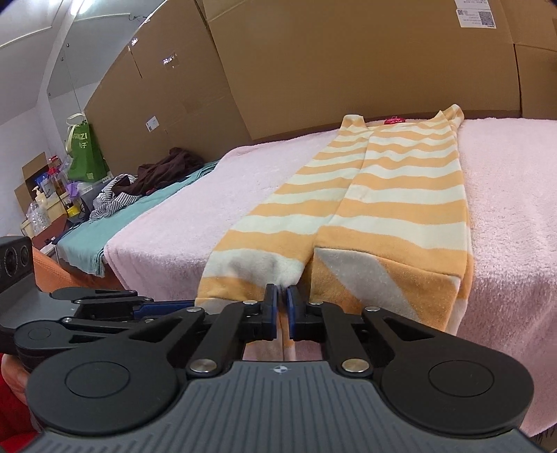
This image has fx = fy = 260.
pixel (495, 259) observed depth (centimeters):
11.1
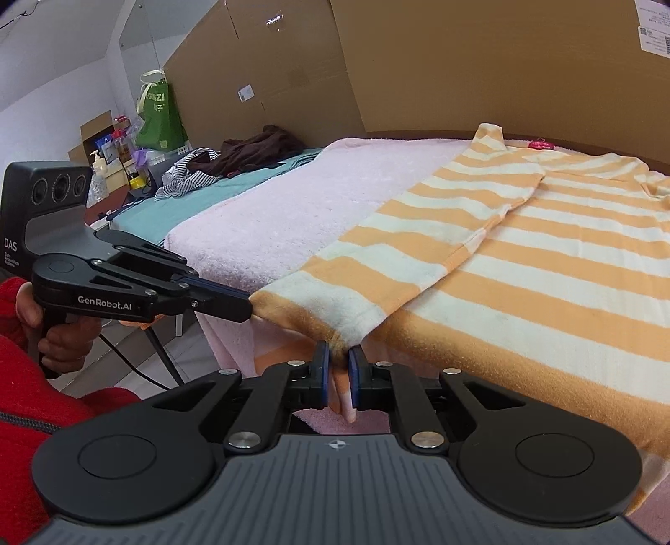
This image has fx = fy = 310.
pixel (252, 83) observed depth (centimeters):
72.0
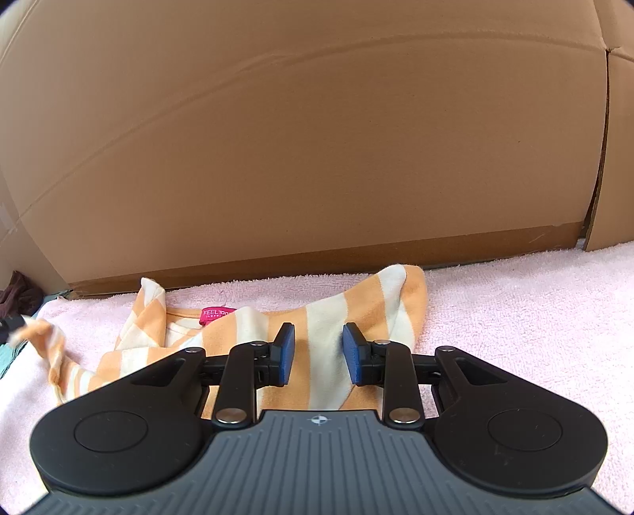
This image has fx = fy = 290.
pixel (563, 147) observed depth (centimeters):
14.1
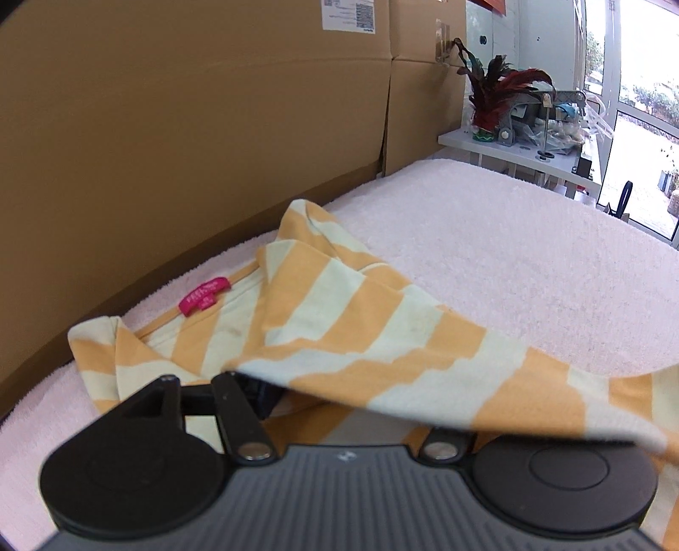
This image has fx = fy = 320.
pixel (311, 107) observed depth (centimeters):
27.0
